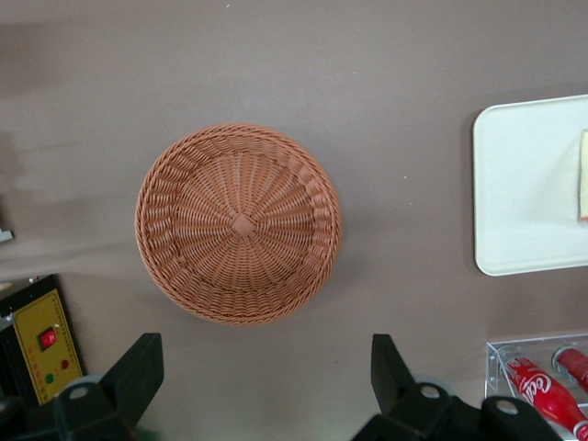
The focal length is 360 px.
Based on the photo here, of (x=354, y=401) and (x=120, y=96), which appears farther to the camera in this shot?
(x=354, y=401)

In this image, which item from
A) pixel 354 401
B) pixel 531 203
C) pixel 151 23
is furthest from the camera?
pixel 354 401

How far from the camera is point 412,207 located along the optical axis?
559 mm

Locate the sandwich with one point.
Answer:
(582, 175)

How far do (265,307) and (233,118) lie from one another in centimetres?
28.8

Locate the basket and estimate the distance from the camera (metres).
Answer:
[239,223], 0.547 metres

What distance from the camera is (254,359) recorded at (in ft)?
1.994

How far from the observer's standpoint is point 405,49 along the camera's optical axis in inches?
20.21

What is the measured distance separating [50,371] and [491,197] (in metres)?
0.724

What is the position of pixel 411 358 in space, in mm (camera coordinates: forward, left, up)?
(611, -197, -230)

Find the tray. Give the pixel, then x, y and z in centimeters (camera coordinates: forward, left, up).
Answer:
(518, 184), at (55.2, -34.6, 6.4)

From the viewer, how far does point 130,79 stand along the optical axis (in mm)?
517

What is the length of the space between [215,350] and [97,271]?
0.761 ft

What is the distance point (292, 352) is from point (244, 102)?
41.2 centimetres

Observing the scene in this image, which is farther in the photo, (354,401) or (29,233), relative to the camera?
(354,401)

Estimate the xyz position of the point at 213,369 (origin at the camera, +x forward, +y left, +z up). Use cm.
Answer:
(61.1, 14.3, -24.9)

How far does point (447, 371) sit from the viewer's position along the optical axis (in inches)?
24.26

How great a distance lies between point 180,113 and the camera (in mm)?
527

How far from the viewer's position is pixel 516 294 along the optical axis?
590 mm

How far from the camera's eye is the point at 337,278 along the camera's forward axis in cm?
58.1
